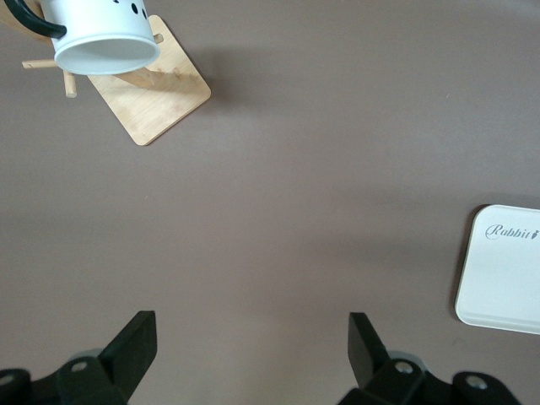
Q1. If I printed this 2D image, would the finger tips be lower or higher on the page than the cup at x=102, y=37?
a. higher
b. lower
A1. b.

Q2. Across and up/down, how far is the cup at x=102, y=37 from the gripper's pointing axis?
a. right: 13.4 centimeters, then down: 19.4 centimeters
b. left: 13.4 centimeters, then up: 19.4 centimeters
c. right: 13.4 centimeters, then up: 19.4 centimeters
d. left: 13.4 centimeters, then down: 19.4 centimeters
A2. b.

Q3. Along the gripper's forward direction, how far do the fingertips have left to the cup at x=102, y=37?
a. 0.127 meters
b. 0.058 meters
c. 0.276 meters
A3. a.

